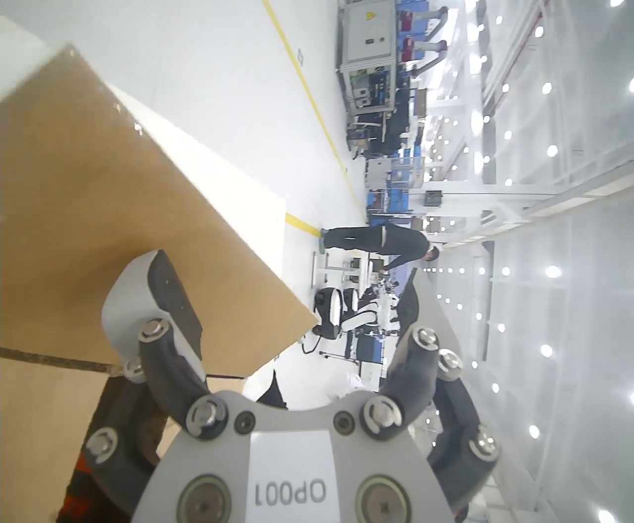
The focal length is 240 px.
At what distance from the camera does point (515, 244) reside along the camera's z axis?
18.699 ft

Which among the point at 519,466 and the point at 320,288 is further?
the point at 519,466

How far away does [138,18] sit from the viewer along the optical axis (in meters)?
0.832

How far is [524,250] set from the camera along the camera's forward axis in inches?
212.13

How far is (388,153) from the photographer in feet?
17.404

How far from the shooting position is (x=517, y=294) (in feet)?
17.828

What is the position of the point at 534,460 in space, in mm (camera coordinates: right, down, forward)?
(4738, 4135, 4224)

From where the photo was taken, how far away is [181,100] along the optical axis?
3.561 ft

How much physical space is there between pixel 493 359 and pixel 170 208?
26.594ft

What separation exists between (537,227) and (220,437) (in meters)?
7.436

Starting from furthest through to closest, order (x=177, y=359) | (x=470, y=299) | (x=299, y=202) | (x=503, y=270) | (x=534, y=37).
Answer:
(x=470, y=299)
(x=503, y=270)
(x=534, y=37)
(x=299, y=202)
(x=177, y=359)

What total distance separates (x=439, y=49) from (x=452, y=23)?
2808mm

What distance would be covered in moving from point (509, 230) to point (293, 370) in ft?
21.973

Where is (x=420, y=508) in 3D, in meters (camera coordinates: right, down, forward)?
(0.025, 0.053, 0.046)

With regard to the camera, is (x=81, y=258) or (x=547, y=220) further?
(x=547, y=220)

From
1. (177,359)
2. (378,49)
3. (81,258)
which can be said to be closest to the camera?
(177,359)

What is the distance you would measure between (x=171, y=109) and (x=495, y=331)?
792.3cm

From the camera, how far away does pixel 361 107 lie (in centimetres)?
437.5

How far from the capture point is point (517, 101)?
505.8 cm

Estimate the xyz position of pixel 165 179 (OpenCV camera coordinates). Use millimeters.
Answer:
(-50, -29, 86)

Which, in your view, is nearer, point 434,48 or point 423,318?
point 423,318

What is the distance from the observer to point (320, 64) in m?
2.915

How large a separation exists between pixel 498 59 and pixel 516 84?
0.741 m
